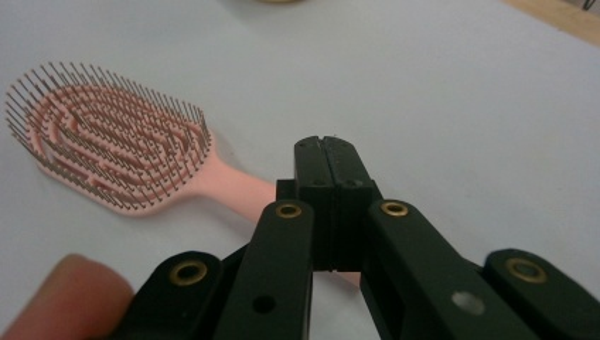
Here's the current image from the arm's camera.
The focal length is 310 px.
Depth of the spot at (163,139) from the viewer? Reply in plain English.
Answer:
The camera sees the spot at (163,139) at a depth of 19.2 cm.
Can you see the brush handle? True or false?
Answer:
True
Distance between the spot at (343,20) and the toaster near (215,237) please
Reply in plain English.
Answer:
This photo doesn't show any toaster.
